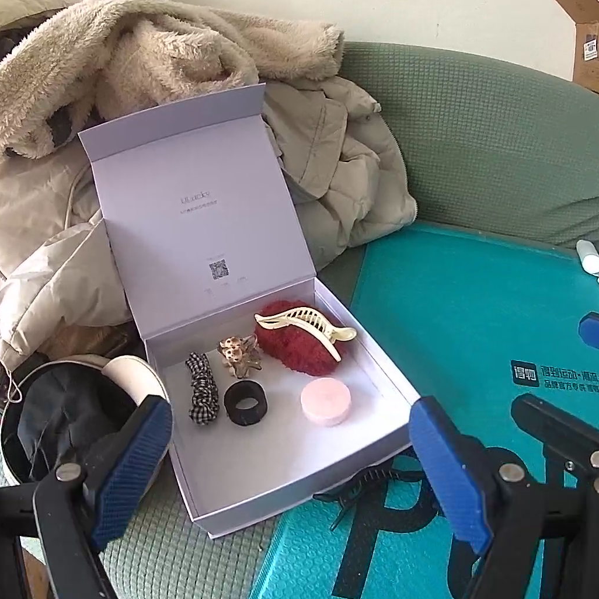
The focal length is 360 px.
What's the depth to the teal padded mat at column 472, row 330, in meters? Approx. 0.489 meters.
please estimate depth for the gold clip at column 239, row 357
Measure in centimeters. Approx. 42.8 centimeters.
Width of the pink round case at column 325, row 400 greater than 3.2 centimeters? Yep.
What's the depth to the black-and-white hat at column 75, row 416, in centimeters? Approx. 32.9 centimeters.
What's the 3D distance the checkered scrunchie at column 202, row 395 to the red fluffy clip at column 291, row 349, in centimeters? Approx. 12.2 centimeters.
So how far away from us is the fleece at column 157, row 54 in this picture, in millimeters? Approx. 357 millimeters.
